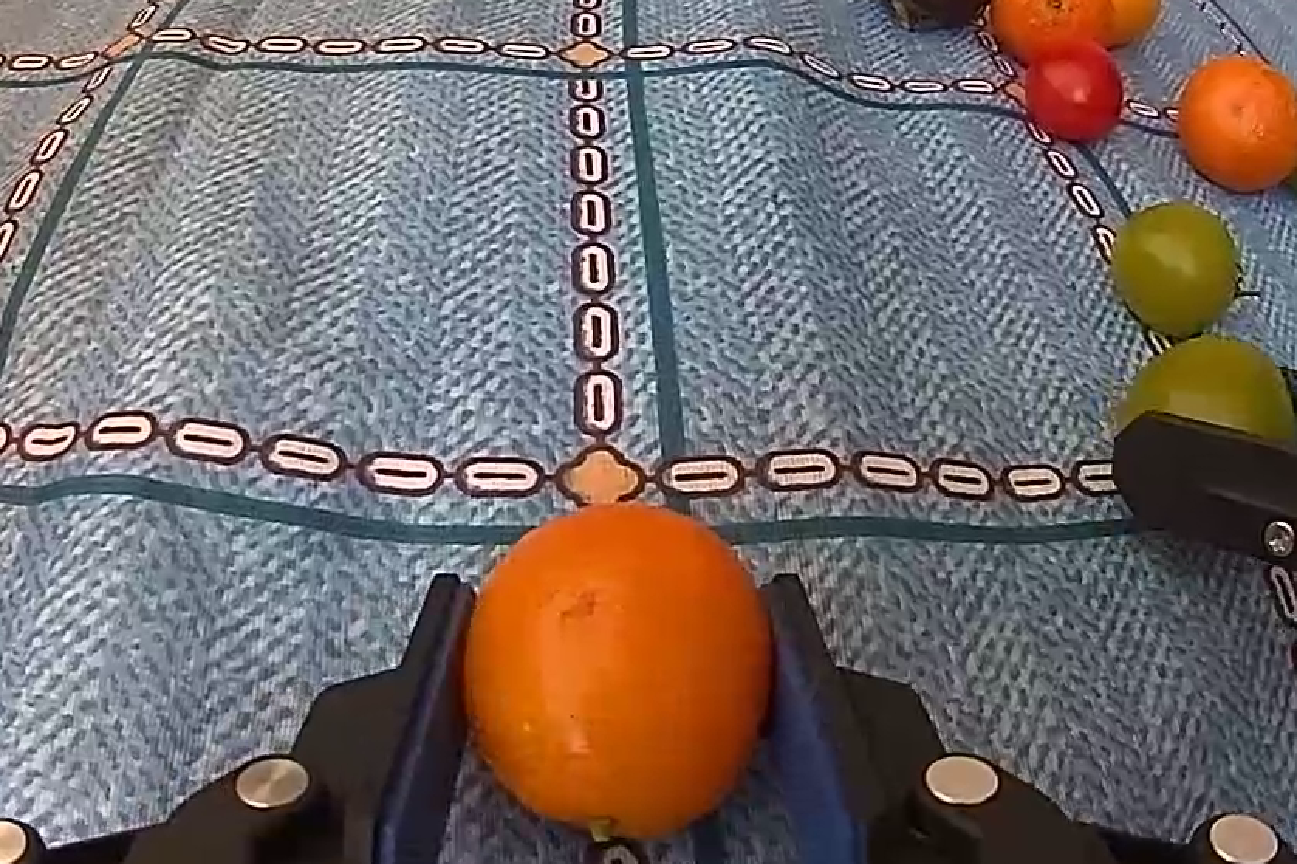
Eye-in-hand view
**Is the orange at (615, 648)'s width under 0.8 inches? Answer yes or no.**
No

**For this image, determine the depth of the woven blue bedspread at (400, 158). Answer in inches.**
It's 7.8 inches away.

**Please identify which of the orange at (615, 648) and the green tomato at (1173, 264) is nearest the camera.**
Should be the orange.

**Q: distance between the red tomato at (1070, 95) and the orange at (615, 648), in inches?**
~8.0 inches

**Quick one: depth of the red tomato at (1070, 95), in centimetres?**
22.4 centimetres.

